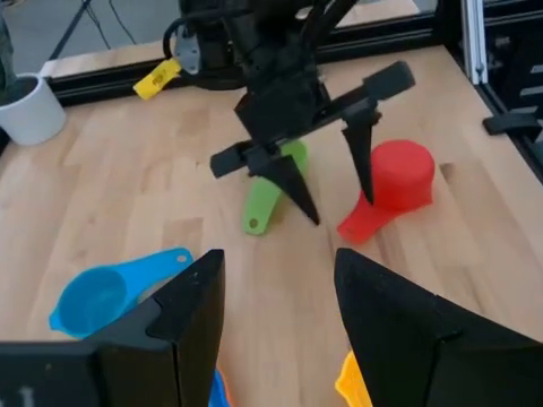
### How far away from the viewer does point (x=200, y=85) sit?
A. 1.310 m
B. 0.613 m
B. 0.613 m

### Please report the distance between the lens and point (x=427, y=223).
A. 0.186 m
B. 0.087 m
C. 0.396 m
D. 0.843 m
C. 0.396 m

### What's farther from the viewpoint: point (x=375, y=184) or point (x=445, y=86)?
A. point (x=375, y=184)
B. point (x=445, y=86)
B. point (x=445, y=86)

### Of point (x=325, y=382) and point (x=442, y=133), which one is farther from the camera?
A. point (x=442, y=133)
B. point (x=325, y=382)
A. point (x=442, y=133)

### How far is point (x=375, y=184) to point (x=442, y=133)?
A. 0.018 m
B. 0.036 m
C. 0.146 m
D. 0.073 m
C. 0.146 m

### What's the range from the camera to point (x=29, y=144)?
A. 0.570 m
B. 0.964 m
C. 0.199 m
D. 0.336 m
A. 0.570 m

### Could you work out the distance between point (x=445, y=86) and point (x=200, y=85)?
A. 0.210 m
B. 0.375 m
B. 0.375 m

